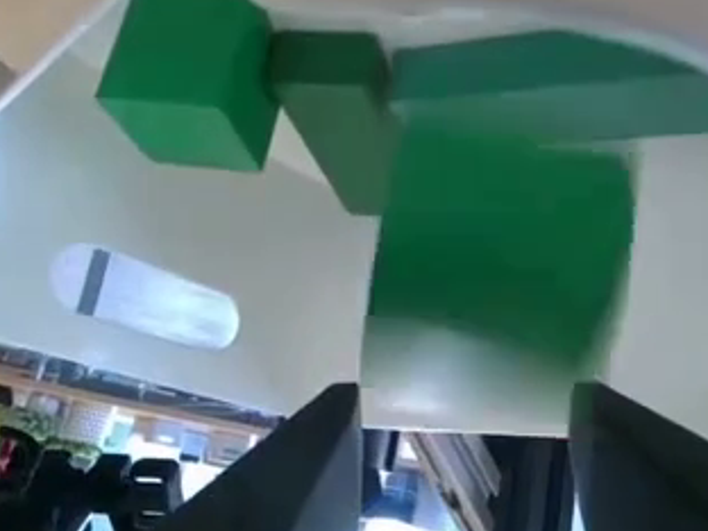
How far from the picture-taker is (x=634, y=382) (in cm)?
18.7

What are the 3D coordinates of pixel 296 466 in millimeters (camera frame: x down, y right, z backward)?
(20, -6, -74)

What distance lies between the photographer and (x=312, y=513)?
6.8 cm

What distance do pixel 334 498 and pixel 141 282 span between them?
158mm

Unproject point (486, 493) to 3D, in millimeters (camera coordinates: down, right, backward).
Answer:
(86, 50, -273)

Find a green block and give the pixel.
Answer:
(491, 336)

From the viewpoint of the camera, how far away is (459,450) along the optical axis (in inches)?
10.36

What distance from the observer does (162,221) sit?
0.225m

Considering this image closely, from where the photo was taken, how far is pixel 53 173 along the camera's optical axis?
201 mm

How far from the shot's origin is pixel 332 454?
0.254 feet

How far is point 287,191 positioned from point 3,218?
0.086m

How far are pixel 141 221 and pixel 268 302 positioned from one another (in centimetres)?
4.7

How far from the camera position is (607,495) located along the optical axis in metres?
0.094

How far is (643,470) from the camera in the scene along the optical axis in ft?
0.261
